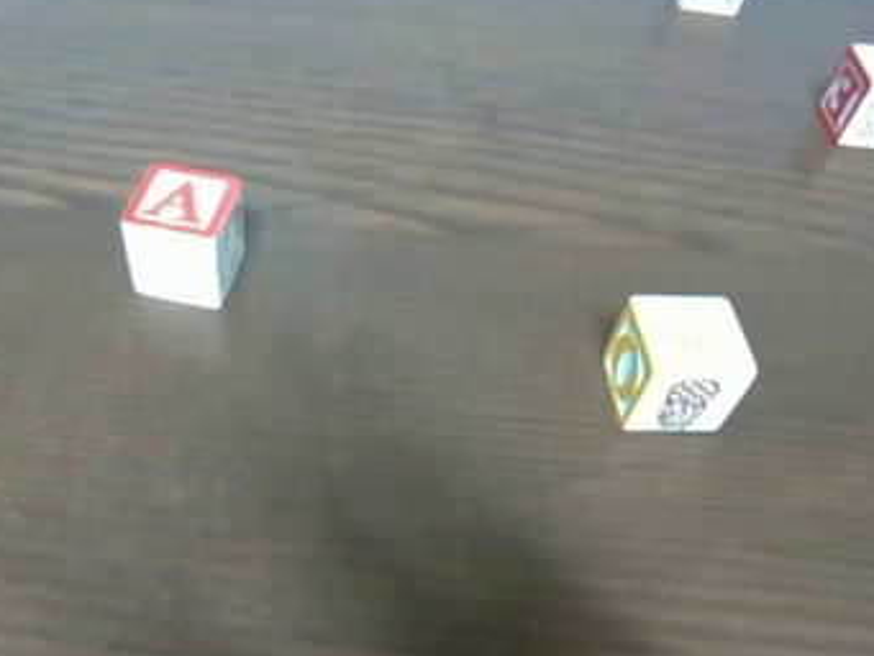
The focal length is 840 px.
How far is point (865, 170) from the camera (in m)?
0.341
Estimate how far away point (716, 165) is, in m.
0.335
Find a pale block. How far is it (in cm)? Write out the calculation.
Location: (680, 370)
Endpoints: (606, 363), (754, 363)
Apparent size = 754 - 606 = 148 px
True size ≈ 4.3 cm
Depth = focal length · true size / apparent size = 840 · 4.3 / 148 = 24.4 cm
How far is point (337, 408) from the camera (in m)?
0.251
